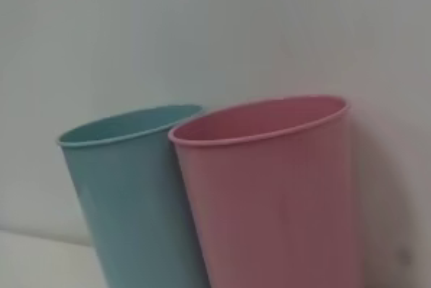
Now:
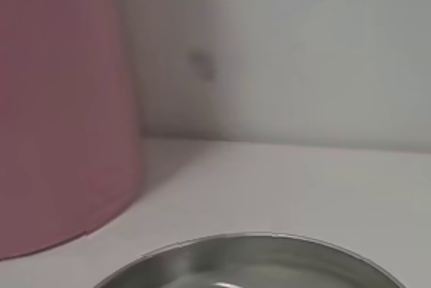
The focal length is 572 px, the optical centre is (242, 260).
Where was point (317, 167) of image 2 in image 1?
out of view
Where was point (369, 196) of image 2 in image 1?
out of view
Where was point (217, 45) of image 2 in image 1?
[413, 247]
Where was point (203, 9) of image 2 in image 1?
[406, 228]
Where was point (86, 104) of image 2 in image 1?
out of view
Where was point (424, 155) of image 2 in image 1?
out of view
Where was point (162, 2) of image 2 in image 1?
[382, 222]
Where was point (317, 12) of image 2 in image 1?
out of view
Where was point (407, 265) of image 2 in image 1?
out of view
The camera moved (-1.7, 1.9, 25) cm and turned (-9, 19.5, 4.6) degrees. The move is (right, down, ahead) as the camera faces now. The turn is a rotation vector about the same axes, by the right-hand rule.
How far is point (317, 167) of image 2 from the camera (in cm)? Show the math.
In image 1: out of view, so can't triangulate
Depth ≈ 34.1 cm
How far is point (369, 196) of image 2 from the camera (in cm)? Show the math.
In image 1: out of view, so can't triangulate
Depth ≈ 30.9 cm
